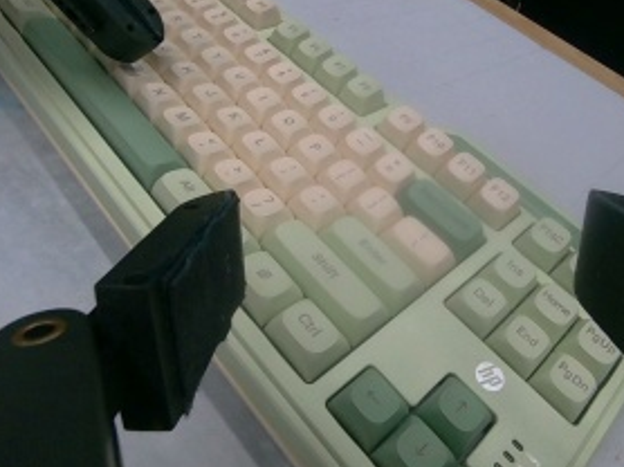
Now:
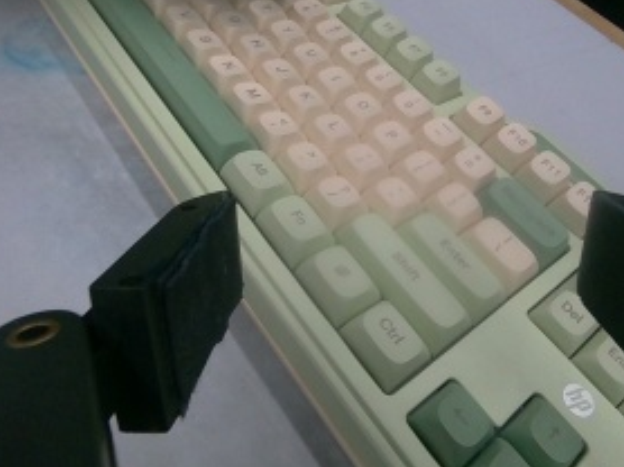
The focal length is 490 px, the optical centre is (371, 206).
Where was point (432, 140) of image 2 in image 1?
[354, 149]
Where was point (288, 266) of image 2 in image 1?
hidden
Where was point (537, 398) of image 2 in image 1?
[450, 377]
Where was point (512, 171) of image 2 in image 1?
[433, 173]
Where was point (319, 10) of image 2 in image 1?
[249, 35]
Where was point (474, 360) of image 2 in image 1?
[391, 347]
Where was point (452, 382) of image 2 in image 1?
[369, 369]
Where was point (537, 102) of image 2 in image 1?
[469, 108]
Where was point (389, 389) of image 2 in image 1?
[310, 379]
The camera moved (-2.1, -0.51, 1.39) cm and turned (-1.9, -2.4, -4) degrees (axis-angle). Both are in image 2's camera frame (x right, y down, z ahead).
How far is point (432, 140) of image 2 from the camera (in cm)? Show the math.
In image 1: (354, 149)
Lens distortion: small
Without the rotation = (354, 149) rotated by (1.9, 2.4, 4) degrees = (379, 132)
Shift in x = 379 - 432 = -53 px
Pixels from centre = 379 - 371 = 8 px
Depth = (focal length * move right - pixels from centre * move ahead) / shift = (490 * (-2.1) - 8 * 1.39) / (-53) = (-1029 - 11.12) / (-53) = -1040.12 / (-53) = 19.6 cm
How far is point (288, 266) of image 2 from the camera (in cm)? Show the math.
In image 1: hidden, so can't triangulate
Depth: about 15.4 cm
